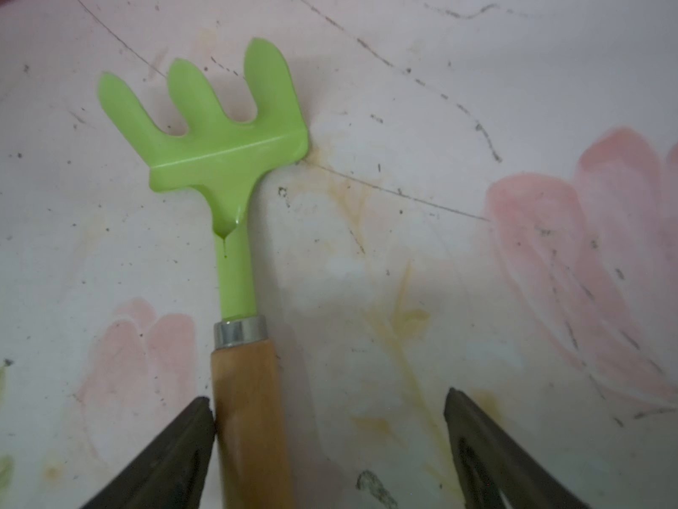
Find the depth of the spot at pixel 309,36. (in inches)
5.1 in
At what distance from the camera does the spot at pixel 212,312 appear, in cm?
11.9 cm
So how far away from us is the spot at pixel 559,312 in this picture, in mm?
112 mm
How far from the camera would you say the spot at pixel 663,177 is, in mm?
115 mm
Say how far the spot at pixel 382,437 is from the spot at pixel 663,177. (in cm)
14.3 cm
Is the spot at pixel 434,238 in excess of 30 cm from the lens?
no
